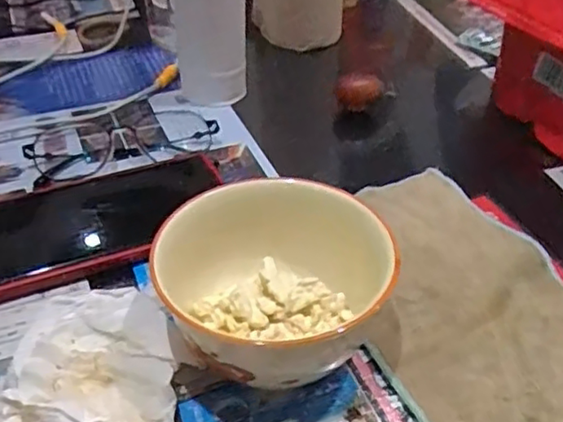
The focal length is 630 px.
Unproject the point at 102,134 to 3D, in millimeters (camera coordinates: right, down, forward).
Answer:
(-134, -57, 486)

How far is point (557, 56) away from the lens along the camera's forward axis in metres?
0.45

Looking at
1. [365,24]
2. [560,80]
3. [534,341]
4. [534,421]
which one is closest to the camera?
[534,421]

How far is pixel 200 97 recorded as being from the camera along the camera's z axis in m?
0.53

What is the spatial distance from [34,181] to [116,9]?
0.29 metres

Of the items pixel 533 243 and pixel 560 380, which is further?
pixel 533 243

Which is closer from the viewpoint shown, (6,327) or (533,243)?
(6,327)

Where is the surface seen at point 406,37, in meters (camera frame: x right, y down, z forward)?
(0.160, -0.220, 0.816)

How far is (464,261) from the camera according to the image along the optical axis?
379 millimetres

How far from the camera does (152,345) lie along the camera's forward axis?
1.051ft

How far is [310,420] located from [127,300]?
0.12 meters

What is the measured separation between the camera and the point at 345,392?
12.31 inches

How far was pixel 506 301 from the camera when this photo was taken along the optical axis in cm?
35.2

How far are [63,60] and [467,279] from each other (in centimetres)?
43.1

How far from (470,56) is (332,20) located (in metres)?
0.14

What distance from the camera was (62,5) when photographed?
70.2 cm

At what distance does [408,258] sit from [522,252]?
70 mm

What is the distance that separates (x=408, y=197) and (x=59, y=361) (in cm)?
24.3

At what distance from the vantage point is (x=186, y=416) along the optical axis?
0.994 feet

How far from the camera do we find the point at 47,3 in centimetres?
70.4

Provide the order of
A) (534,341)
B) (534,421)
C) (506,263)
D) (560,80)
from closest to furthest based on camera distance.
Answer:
(534,421), (534,341), (506,263), (560,80)

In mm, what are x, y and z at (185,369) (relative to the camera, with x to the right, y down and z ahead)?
(-48, 80, 317)

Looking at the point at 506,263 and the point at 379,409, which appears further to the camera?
the point at 506,263
